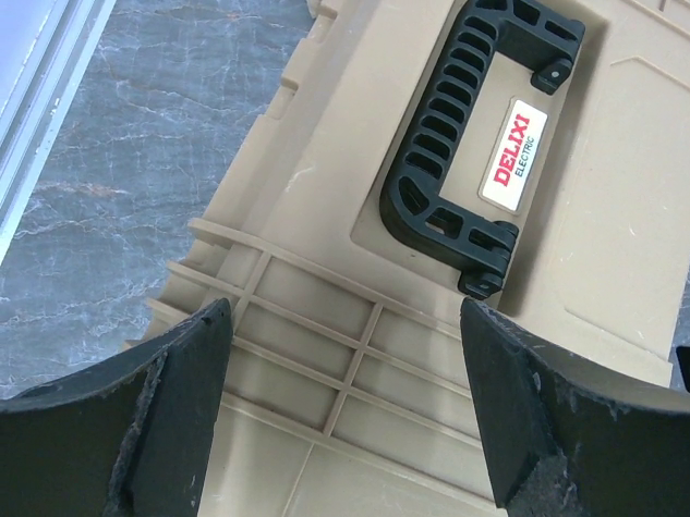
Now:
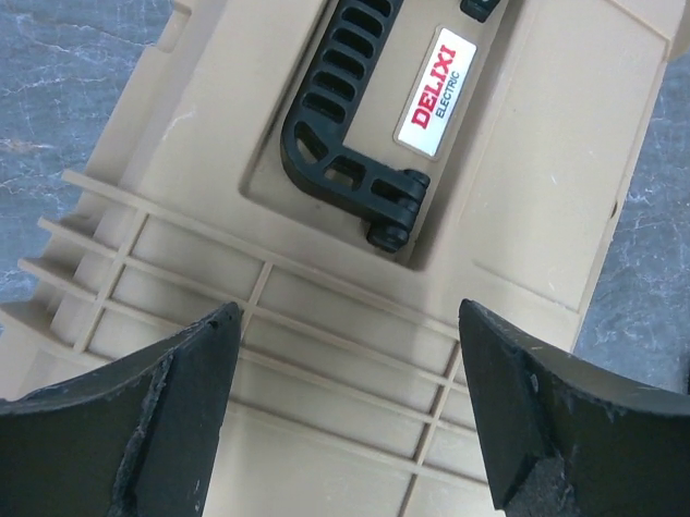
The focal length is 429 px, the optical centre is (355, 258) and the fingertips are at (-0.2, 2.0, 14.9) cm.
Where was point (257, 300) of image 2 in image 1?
[369, 341]
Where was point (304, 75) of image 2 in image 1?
[402, 139]
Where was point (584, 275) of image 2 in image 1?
[672, 324]
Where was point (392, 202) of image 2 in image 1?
[488, 251]
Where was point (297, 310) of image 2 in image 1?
[403, 350]
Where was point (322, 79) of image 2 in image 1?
[421, 141]
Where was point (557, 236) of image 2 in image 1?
[642, 285]
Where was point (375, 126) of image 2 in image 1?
[463, 183]
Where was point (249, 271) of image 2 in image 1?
[360, 312]
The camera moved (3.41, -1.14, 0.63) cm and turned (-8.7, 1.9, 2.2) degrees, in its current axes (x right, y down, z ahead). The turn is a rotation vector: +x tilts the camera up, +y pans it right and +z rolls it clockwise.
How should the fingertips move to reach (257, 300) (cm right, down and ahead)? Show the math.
In image 1: (369, 341)
Lens distortion: small
Corrected for the turn = (369, 341) rotated by (8.7, -1.9, -2.2) degrees = (357, 275)
Parallax in x = 357 - 257 = 100 px
Pixels from centre = 357 - 355 = 2 px
Depth = (focal length · move right - pixels from centre · move ahead) / parallax = (429 · 3.41 - 2 · 0.63) / 100 = (1462.89 - 1.26) / 100 = 1461.63 / 100 = 14.6 cm
Right of the camera = (x - centre x) · depth / focal length = (257 - 355) · 14.6 / 429 = -3.3 cm
Down from the camera = (y - centre y) · depth / focal length = (300 - 258) · 14.6 / 429 = 1.4 cm
Offset = (right, down, depth) - fingertips = (-3.3, 1.4, 14.6) - (-0.2, 2.0, 14.9) = (-3.1, -0.6, -0.3) cm
Would the fingertips close on that exact spot? maybe
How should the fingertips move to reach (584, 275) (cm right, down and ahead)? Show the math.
In image 1: (672, 324)
Lens distortion: small
Corrected for the turn = (672, 324) rotated by (8.7, -1.9, -2.2) degrees = (649, 246)
Parallax in x = 649 - 584 = 65 px
Pixels from centre = 649 - 355 = 294 px
Depth = (focal length · move right - pixels from centre · move ahead) / parallax = (429 · 3.41 - 294 · 0.63) / 65 = (1462.89 - 185.22) / 65 = 1277.67 / 65 = 19.7 cm
Right of the camera = (x - centre x) · depth / focal length = (584 - 355) · 19.7 / 429 = 10.5 cm
Down from the camera = (y - centre y) · depth / focal length = (275 - 258) · 19.7 / 429 = 0.8 cm
Offset = (right, down, depth) - fingertips = (10.5, 0.8, 19.7) - (-0.2, 2.0, 14.9) = (10.7, -1.2, 4.8) cm
Would the fingertips close on that exact spot? no
